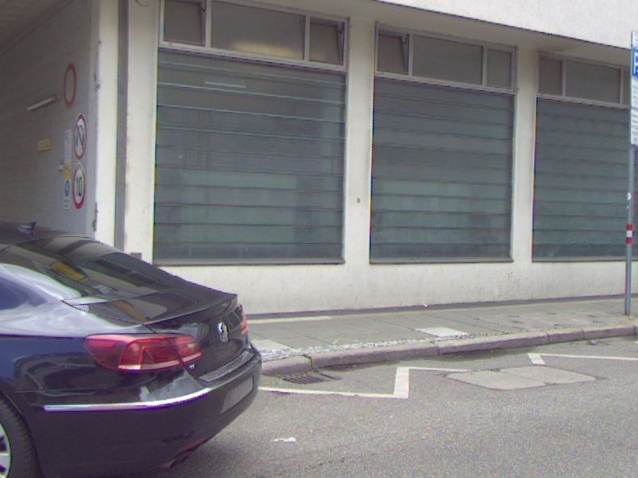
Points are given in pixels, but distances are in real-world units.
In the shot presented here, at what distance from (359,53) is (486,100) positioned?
2694 mm

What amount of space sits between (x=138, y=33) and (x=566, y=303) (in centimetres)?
731

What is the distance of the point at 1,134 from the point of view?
1362 centimetres

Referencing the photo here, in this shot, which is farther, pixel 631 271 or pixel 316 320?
pixel 631 271

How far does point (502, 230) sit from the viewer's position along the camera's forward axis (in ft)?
43.8

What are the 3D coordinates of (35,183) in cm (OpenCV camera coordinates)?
(-428, -80, 1161)

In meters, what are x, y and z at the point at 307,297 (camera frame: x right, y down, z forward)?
(-0.18, 0.79, 11.22)

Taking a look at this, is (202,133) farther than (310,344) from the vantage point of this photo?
Yes

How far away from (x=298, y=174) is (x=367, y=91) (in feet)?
5.35

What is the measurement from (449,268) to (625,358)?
4.13 m

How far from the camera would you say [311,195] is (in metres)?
11.3

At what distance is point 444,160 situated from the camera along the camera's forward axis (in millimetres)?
12579

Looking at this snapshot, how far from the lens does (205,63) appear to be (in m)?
10.2

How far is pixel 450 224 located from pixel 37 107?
6675mm

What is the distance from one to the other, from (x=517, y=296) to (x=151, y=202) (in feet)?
20.4

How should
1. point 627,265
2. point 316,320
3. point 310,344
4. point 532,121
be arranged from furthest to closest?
point 627,265 → point 532,121 → point 316,320 → point 310,344

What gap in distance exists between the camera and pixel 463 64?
1450 centimetres

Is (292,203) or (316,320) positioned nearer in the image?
(316,320)

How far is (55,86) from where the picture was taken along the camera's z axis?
10.7 m

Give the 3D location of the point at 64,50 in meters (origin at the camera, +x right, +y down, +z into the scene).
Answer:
(-3.45, -2.45, 10.37)

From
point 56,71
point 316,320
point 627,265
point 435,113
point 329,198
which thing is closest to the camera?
point 316,320

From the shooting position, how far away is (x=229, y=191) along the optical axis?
1071 cm

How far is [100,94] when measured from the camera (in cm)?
935
